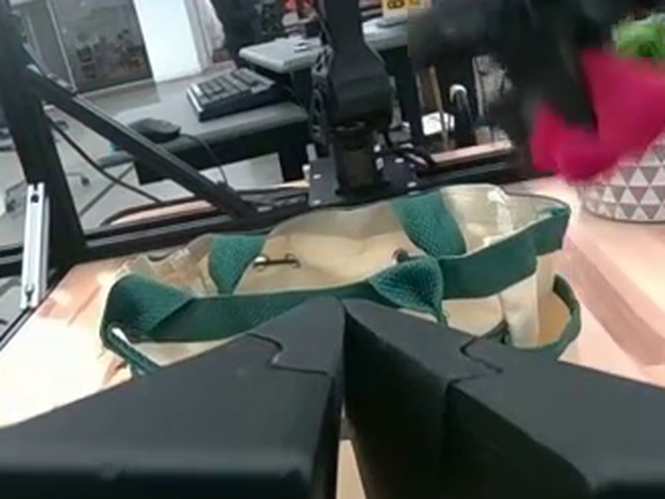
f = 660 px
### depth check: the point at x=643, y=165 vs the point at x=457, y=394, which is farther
The point at x=643, y=165.

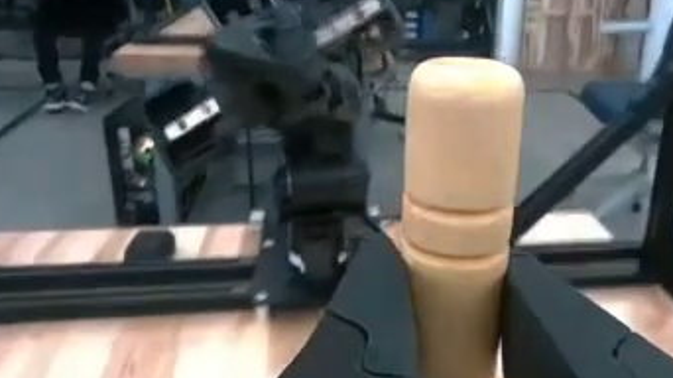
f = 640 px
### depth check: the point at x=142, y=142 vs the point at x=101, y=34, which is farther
The point at x=101, y=34.

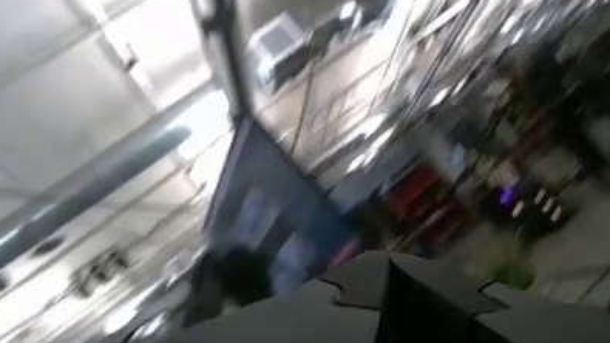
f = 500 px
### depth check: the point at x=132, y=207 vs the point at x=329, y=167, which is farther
The point at x=329, y=167.

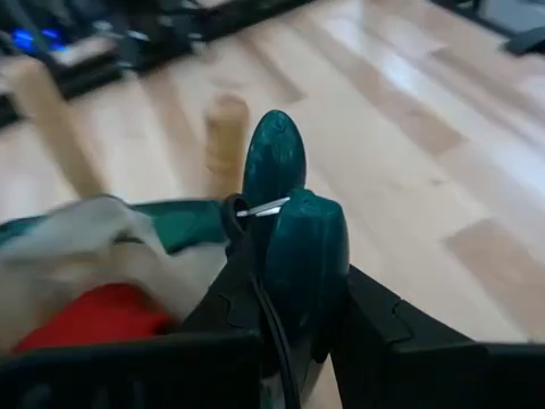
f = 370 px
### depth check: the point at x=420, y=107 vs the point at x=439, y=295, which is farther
The point at x=420, y=107.

